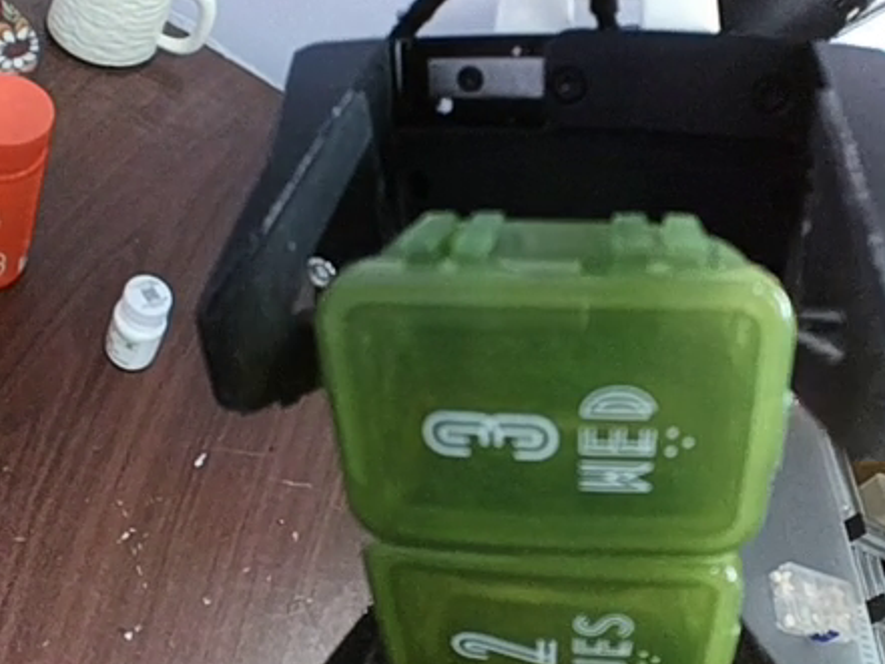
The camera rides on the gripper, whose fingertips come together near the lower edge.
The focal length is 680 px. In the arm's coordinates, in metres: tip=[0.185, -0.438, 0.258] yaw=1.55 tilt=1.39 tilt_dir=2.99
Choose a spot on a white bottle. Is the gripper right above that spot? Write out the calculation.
White bottle: at (139, 319)
Spot straight below the gripper: (551, 638)
Offset right in the image: about -0.112 m
Offset up in the image: about 0.182 m
Image right, in the arm's axes = (cos(yaw), sin(yaw)) = (cos(1.55), sin(1.55)) = (0.021, 1.000)
Image up, in the arm's axes = (-sin(yaw), cos(yaw)) = (-1.000, 0.021)
Move = offset right * image right + offset up * image up = -0.112 * (0.021, 1.000) + 0.182 * (-1.000, 0.021) = (-0.184, -0.108) m
Target = tip + move = (0.185, -0.438) + (-0.184, -0.108) = (0.001, -0.546) m
Distance to move = sqrt((-0.184)^2 + (-0.108)^2) = 0.213 m
Lined up (within 0.02 m)? 0.213 >= 0.02, so no
